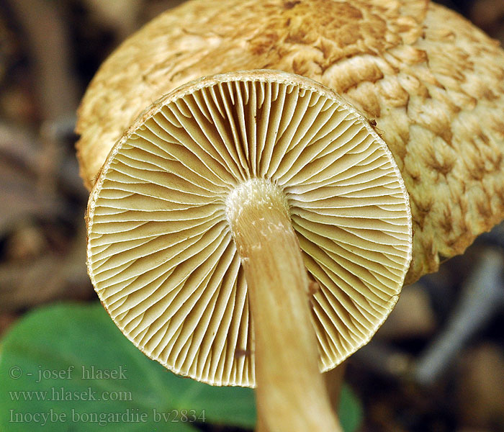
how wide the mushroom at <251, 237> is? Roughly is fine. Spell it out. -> Four centimetres
